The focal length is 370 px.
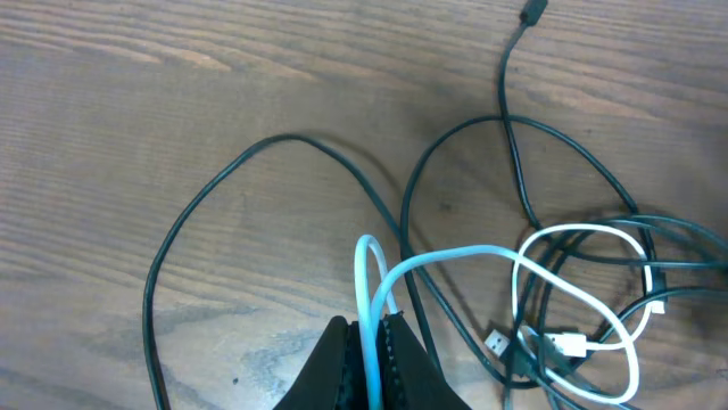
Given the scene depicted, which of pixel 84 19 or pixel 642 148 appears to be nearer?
pixel 642 148

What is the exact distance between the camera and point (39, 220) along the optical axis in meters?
0.273

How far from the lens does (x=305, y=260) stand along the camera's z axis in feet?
0.855

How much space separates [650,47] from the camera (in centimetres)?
29.8

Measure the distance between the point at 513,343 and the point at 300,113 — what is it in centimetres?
22.6

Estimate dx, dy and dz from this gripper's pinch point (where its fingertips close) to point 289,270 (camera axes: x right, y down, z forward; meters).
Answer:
(-0.054, 0.012, 0.164)

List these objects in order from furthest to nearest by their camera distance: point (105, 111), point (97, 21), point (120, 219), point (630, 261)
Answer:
point (97, 21) > point (105, 111) > point (120, 219) > point (630, 261)

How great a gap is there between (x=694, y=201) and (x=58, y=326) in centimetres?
45.9

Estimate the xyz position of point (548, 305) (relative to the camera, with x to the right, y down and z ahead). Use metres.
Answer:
(0.123, 0.068, 0.249)

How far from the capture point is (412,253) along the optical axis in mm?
259

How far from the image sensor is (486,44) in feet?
0.992

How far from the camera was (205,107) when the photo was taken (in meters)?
0.294

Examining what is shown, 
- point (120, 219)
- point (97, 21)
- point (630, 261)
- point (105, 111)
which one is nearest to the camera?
point (630, 261)

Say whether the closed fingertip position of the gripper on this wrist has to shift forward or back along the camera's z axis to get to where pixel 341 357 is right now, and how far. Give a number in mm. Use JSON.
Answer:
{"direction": "back", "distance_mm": 25}

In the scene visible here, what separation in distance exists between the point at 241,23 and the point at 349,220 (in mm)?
197

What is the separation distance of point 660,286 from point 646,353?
0.150 ft

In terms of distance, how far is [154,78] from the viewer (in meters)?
0.302

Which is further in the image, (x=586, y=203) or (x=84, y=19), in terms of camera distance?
(x=84, y=19)

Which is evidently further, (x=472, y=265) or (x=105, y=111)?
(x=105, y=111)

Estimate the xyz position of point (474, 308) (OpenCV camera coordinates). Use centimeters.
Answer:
(7.3, 6.9, 25.0)

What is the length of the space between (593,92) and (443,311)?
20.8cm

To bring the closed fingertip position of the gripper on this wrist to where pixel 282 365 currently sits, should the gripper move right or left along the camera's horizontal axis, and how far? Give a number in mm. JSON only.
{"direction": "left", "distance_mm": 55}

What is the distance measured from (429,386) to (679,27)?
1.279 feet

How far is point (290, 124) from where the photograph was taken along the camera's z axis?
28.8cm

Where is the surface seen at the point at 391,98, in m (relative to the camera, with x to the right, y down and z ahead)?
(0.019, -0.085, 0.292)

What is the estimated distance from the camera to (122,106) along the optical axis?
29.6 centimetres

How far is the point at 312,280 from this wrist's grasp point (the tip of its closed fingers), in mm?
167
